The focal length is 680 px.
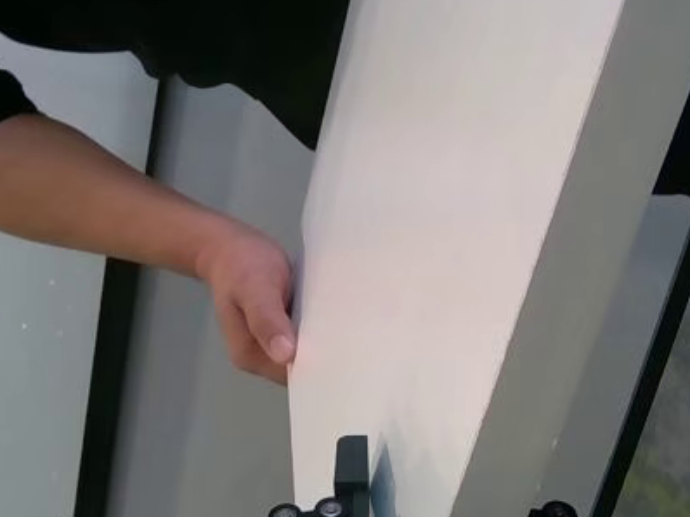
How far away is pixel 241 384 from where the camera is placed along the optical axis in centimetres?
121.6

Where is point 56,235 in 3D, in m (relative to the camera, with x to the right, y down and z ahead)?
(-0.201, -0.016, 0.482)

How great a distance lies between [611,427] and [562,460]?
119 millimetres

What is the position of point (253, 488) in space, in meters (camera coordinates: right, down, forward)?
(-0.171, 0.434, 1.273)

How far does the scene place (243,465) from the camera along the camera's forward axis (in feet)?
4.128

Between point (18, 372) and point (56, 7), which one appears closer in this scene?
point (56, 7)

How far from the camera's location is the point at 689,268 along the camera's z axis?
4.118ft

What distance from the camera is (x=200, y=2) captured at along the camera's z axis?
1.567 ft

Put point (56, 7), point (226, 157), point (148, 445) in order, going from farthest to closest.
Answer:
point (148, 445) > point (226, 157) > point (56, 7)

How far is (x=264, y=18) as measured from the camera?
0.493 m

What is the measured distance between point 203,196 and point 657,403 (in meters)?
0.942

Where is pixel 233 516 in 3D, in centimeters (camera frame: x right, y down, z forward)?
(-21.2, 49.1, 128.4)

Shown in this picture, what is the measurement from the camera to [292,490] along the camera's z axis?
1.286m

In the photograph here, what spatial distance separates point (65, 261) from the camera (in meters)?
1.116

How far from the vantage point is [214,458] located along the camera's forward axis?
1247 millimetres

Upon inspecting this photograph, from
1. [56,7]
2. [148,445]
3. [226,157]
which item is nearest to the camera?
[56,7]

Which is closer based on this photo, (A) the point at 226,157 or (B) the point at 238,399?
(A) the point at 226,157

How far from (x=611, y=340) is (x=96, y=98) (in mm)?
1006

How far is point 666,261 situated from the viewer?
49.81 inches

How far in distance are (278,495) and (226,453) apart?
135mm

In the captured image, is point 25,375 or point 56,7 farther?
point 25,375

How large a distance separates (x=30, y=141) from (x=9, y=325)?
75.0cm

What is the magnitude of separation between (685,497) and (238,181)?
95.3 centimetres
